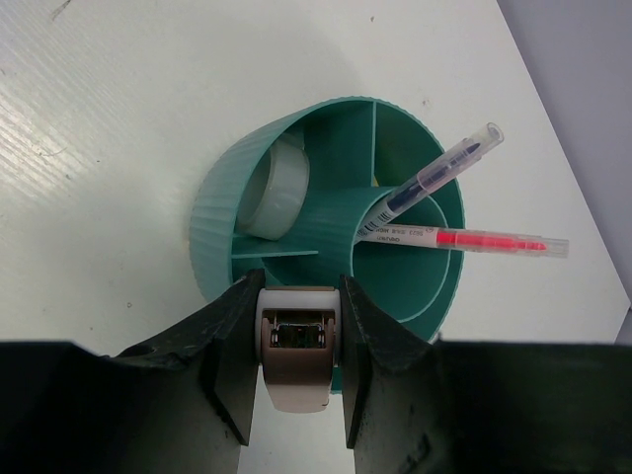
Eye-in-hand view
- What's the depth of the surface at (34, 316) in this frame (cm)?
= 20.0
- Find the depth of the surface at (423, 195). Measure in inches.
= 6.1
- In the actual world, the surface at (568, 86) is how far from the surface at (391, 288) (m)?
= 0.367
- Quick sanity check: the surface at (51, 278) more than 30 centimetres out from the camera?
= no
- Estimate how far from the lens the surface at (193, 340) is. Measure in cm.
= 8.2
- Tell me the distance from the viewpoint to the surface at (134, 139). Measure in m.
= 0.218
